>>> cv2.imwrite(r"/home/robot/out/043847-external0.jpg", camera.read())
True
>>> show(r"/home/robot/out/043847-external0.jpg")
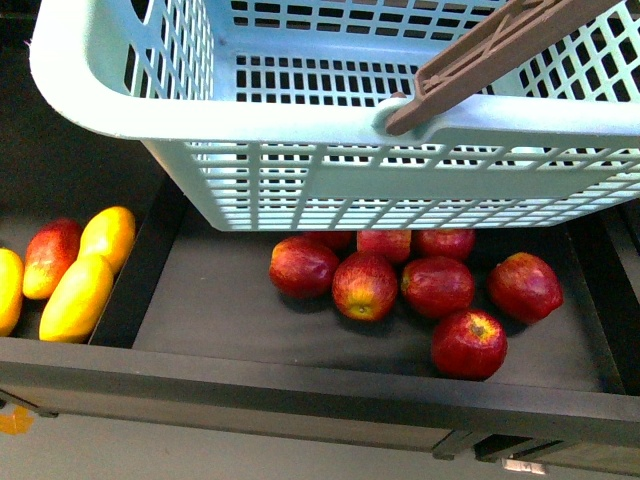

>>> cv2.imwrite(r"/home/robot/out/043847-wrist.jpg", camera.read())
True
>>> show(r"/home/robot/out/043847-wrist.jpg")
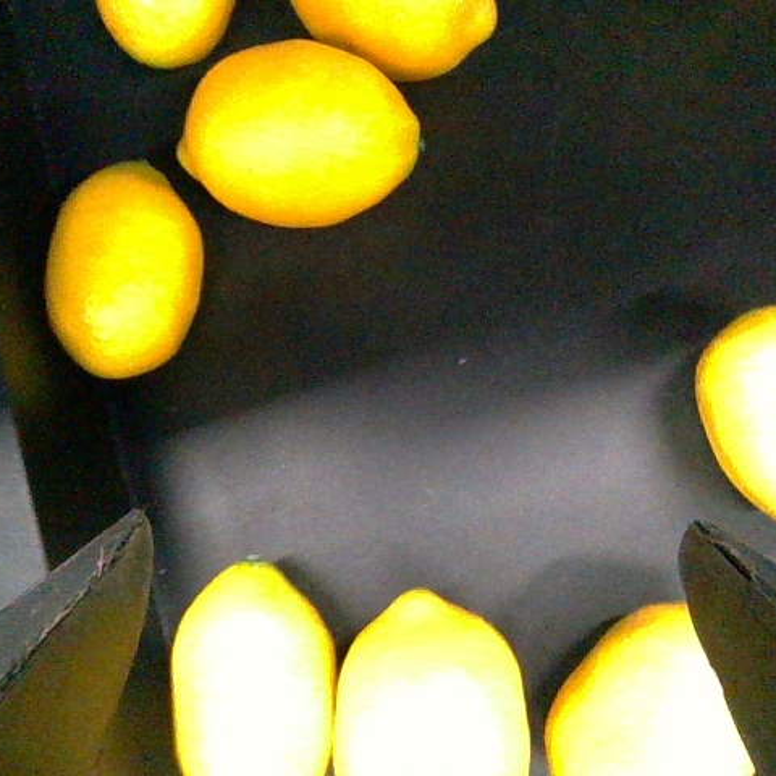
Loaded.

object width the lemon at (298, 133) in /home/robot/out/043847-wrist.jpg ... 8.5 centimeters
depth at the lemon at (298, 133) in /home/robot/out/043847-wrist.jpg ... 22.2 centimeters
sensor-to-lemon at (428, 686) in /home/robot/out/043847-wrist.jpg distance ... 19.0 centimeters
